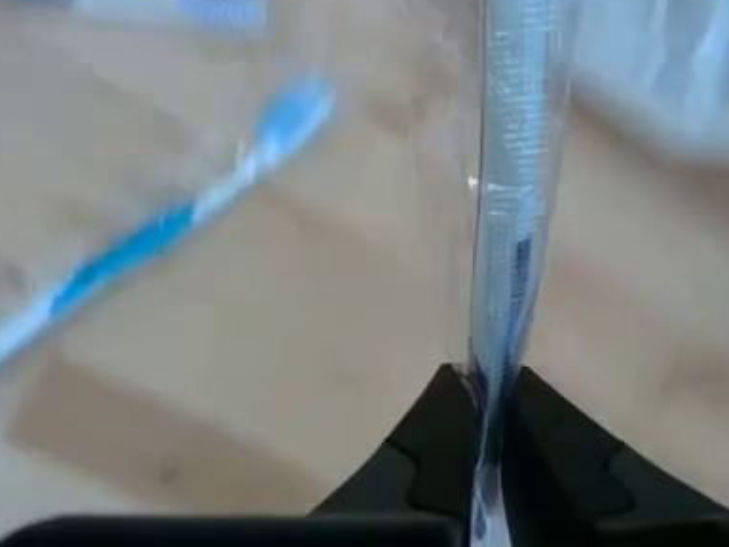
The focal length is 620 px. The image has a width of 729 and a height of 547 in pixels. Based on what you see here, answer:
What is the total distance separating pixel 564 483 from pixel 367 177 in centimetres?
19.3

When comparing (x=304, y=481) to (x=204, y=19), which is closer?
(x=204, y=19)

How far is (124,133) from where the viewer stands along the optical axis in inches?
9.31

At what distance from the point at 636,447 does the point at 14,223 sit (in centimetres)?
27.2

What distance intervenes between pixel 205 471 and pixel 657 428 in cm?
19.9

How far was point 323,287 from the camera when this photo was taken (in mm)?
249

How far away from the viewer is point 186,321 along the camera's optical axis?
246 millimetres

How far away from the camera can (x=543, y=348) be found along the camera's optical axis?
0.858 feet

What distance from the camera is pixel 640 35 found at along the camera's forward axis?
243mm

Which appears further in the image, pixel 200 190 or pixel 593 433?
pixel 200 190

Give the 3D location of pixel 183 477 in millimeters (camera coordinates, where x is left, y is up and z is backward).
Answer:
(72, -82, -252)

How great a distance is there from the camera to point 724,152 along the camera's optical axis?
0.853 feet

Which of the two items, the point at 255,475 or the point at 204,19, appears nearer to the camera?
the point at 204,19

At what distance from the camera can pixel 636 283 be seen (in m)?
0.26

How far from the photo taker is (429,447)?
0.238 feet

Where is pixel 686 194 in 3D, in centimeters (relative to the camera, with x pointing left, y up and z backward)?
(-14.2, 3.5, -26.0)

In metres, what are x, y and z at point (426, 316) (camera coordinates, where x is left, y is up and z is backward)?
(-0.026, -0.018, -0.255)

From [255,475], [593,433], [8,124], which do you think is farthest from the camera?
[255,475]

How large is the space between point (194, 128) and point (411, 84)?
0.08 m

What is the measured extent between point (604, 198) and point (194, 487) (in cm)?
20.7

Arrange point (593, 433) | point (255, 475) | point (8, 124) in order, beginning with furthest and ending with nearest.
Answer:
point (255, 475)
point (8, 124)
point (593, 433)

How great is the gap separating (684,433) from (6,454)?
0.935ft

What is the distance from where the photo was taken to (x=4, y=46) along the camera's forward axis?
0.753 ft
